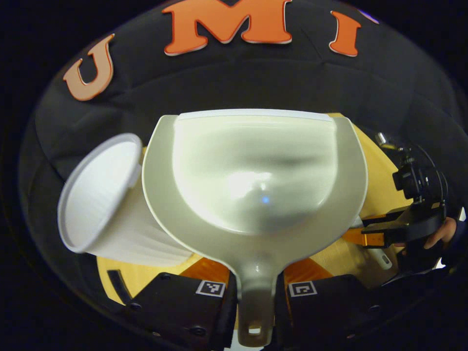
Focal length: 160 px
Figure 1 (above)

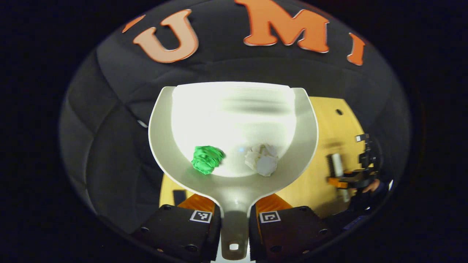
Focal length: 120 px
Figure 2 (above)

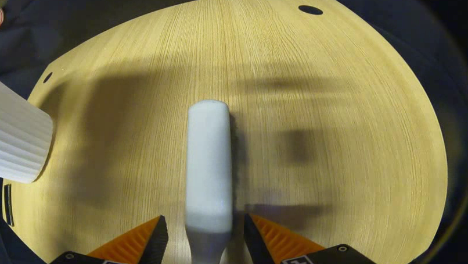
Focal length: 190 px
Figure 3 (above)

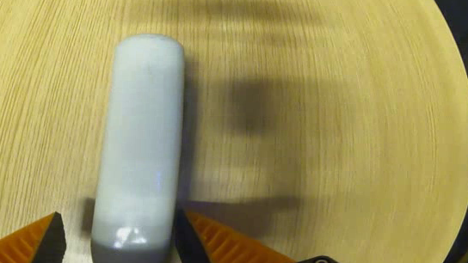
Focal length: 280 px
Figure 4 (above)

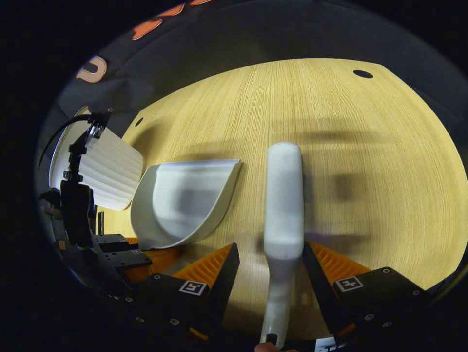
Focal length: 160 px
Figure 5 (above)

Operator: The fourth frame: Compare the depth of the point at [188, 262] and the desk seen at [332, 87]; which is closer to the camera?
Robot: The point at [188, 262].
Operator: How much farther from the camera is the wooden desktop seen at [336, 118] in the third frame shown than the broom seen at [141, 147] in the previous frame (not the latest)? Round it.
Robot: 7 cm.
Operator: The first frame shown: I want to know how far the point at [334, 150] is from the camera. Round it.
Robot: ~13 cm.
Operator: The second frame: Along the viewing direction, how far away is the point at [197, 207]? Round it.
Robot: ~8 cm.
